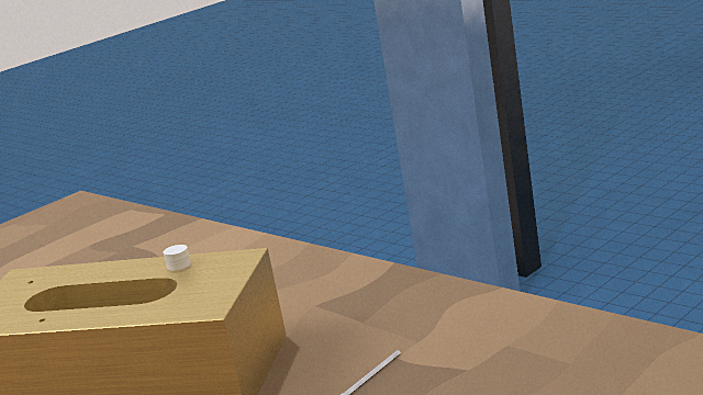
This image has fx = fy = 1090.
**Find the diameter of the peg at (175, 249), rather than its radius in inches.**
0.6 inches

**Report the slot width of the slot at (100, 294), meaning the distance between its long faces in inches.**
1.5 inches

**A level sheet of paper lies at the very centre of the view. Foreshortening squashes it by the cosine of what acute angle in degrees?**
70°

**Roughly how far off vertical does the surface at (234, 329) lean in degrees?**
0°

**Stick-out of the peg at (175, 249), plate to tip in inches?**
0.4 inches

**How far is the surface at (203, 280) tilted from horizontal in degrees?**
0°

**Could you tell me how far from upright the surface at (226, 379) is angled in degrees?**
0°

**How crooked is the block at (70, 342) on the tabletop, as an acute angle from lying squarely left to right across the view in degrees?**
11°

